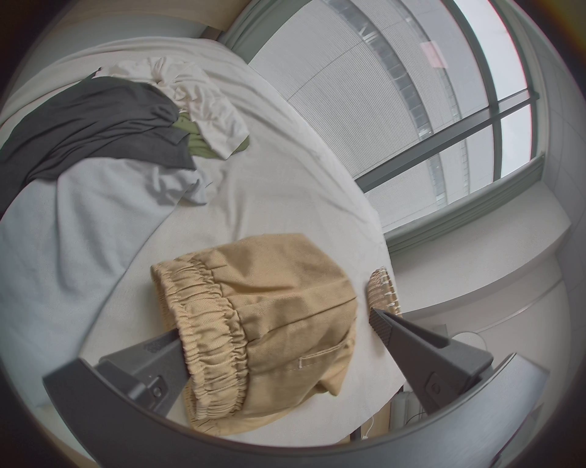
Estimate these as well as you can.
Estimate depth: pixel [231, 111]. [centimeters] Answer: I'd estimate 28.2 cm.
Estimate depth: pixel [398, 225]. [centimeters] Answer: I'd estimate 162.6 cm.
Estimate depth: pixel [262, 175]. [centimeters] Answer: I'd estimate 33.9 cm.
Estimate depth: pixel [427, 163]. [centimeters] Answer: I'd estimate 104.6 cm.
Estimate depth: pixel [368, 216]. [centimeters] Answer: I'd estimate 105.5 cm.
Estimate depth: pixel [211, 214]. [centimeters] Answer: I'd estimate 22.1 cm.
